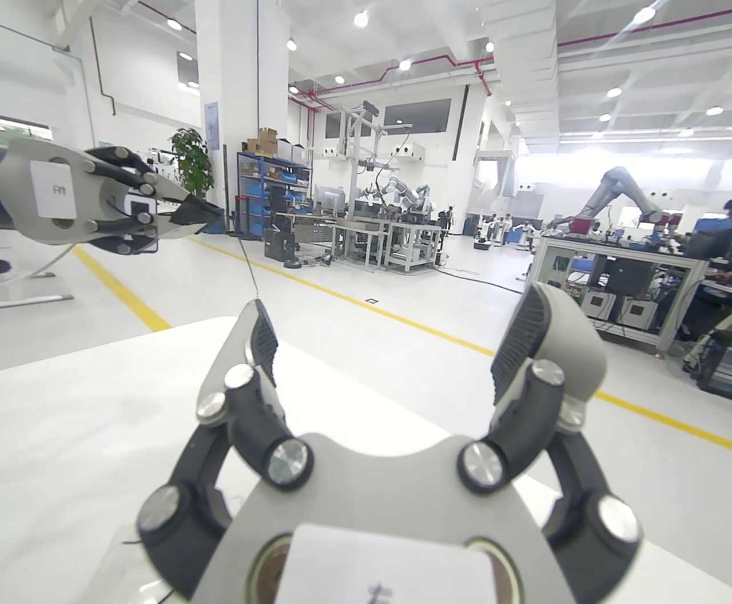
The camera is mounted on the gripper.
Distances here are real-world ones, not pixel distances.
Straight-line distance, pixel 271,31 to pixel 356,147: 271 cm.
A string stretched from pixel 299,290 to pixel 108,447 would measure 271 cm.
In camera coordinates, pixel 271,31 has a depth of 454 cm.
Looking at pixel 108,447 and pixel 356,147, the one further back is pixel 356,147.
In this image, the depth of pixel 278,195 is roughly 470 cm.
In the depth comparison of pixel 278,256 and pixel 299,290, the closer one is pixel 299,290.
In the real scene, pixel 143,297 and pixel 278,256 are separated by 194 cm, point to point.
